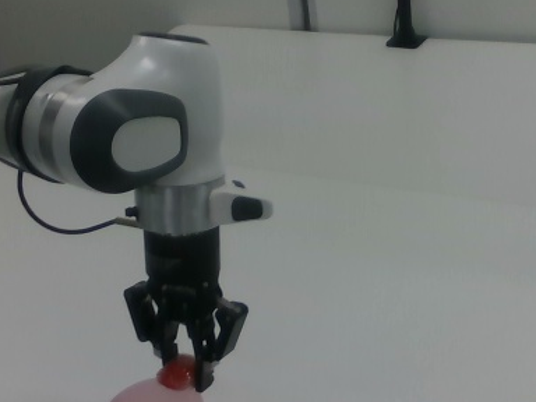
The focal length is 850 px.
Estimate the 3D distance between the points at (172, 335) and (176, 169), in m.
0.21
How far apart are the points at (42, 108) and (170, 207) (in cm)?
14.5
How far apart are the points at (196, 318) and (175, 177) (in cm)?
15.3
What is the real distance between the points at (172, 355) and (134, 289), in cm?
7.9
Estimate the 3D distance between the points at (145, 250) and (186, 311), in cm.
7.3
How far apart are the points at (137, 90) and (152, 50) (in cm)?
4.4
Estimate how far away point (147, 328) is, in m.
0.88
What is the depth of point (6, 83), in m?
0.75
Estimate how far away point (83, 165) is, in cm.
69.1
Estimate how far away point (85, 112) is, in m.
0.68
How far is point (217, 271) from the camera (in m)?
0.84
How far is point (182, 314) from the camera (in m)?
0.84
